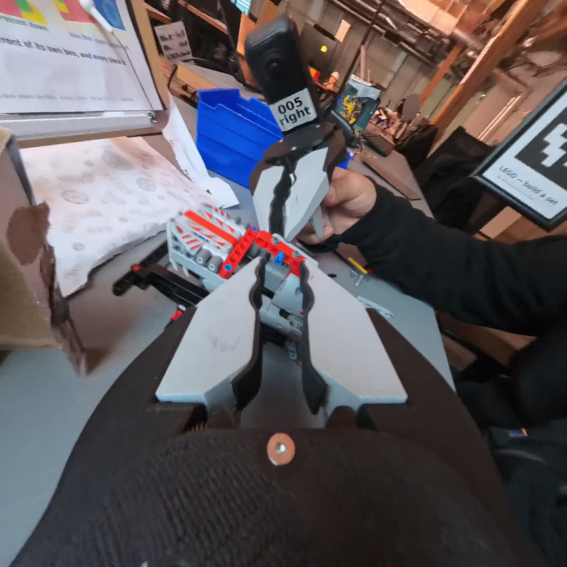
Distance of pixel (78,283) from camera < 9 cm? Yes or no?
no
From this vantage point, how far off is pixel (352,212)? A rough figure will do.
Roughly 28 cm.
What's the distance from my viewpoint to pixel (492,83)? A rough figure will do.
Depth: 472 cm.
Pixel (278,258) is how far from the camera? A rough figure will do.
It's roughly 15 cm from the lens.
Can you see whether pixel (428,184) or pixel (373,354) is farther from the camera?
The farther one is pixel (428,184).
Pixel (167,176) — depth? A rough figure will do.
I'd say 31 cm.
what is distance between pixel (373,354) and pixel (428,184)
A rough figure will do.
About 129 cm apart.
Please estimate how far pixel (492,83) lies from pixel (352,212). A rough figure will do.
roughly 717 cm
